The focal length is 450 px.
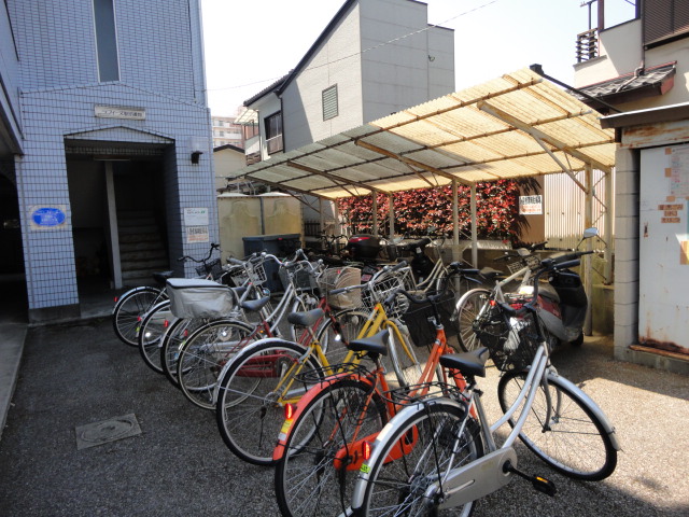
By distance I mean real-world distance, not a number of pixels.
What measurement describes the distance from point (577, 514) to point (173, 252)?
8.22 metres

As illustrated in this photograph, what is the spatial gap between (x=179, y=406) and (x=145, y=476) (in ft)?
3.58

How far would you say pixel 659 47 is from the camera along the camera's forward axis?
780 centimetres

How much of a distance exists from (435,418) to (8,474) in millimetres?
2885

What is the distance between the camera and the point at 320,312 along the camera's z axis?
10.9ft

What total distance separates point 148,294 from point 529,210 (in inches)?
264

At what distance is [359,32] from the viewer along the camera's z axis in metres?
13.9

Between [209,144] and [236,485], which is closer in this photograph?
[236,485]

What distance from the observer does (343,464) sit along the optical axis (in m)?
2.28

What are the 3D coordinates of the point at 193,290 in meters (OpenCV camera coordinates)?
(-1.20, 0.25, 3.59)

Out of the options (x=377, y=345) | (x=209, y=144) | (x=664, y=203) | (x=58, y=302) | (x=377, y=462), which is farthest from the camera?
(x=209, y=144)

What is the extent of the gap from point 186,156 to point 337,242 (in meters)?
3.96

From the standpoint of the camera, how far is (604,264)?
5809 millimetres

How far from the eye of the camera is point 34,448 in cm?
335

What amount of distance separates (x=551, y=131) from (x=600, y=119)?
818 mm

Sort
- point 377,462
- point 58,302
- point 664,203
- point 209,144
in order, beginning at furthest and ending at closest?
point 209,144 > point 58,302 > point 664,203 > point 377,462

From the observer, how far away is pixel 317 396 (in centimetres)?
237

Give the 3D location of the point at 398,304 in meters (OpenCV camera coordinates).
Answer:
(0.48, 0.41, 4.02)

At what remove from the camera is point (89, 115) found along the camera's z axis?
298 inches

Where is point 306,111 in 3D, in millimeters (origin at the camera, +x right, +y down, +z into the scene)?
(-1417, -5447, 16750)

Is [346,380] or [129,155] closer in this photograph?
[346,380]

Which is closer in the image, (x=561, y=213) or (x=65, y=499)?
(x=65, y=499)

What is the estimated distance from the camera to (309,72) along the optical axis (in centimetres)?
1644
